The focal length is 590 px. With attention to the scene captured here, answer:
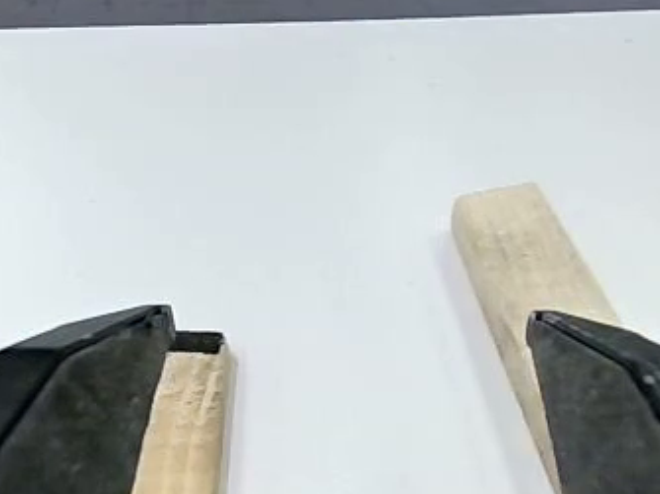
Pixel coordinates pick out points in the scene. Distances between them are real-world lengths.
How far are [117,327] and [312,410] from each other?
0.115 meters

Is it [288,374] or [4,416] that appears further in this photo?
[288,374]

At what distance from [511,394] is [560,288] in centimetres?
4.3

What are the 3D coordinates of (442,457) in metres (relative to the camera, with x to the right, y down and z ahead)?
(0.035, 0.066, 0.179)

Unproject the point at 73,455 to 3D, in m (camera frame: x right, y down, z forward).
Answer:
(-0.029, 0.024, 0.067)

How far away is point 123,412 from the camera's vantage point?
7.3cm

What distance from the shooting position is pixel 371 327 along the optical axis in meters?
0.220

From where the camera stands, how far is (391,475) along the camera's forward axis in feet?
0.570

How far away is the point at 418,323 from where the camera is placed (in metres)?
0.222

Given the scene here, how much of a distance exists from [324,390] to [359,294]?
0.048 m

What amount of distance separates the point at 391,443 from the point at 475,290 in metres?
0.079

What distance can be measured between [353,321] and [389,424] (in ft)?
0.152

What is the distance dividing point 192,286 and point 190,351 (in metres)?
0.041

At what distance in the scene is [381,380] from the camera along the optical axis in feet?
0.659

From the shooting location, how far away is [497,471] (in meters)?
0.175

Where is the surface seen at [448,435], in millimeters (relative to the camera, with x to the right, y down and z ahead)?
(38, 61, 185)

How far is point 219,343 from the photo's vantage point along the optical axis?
0.652ft

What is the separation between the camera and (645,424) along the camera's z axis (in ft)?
0.203

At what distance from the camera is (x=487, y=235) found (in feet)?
0.763
